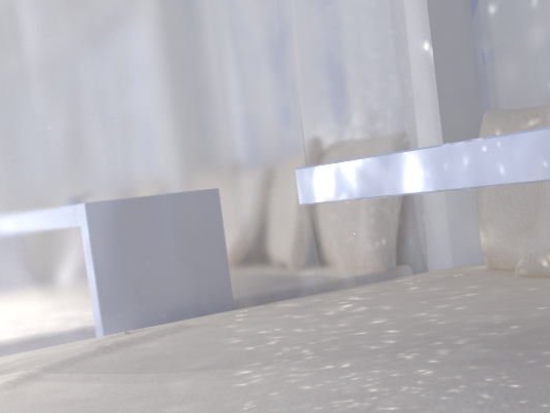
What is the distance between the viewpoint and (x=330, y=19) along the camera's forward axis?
2.97 meters

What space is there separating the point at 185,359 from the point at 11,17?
3.72 ft

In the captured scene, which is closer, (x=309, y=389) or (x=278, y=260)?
(x=309, y=389)

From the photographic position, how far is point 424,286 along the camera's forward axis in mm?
2509

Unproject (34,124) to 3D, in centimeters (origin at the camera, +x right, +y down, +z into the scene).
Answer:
(-64, -22, 252)

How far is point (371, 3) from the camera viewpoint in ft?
10.1

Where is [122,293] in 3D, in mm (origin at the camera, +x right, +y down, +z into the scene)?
(-417, 240, 2555)

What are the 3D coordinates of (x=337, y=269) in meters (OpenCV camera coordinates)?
(0.20, 0.20, 2.90)

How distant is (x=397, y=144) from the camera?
3092 millimetres

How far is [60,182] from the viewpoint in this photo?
2538 mm

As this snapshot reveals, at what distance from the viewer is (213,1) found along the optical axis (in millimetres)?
2791

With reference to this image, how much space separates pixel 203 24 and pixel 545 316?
1.46 metres

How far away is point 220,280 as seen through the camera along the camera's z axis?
2740mm

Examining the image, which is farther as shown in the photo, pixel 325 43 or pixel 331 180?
pixel 325 43

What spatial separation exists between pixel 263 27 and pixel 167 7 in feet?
1.06

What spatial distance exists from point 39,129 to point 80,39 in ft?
0.89

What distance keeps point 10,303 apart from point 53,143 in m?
0.44

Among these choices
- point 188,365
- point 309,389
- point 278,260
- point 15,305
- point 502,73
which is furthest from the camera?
point 502,73

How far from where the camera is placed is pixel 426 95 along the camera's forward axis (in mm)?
3148

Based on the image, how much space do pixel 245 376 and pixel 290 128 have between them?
142cm

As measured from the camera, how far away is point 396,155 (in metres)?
1.34

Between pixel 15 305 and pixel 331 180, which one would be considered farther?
pixel 15 305

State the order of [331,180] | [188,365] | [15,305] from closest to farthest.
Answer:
[331,180] → [188,365] → [15,305]
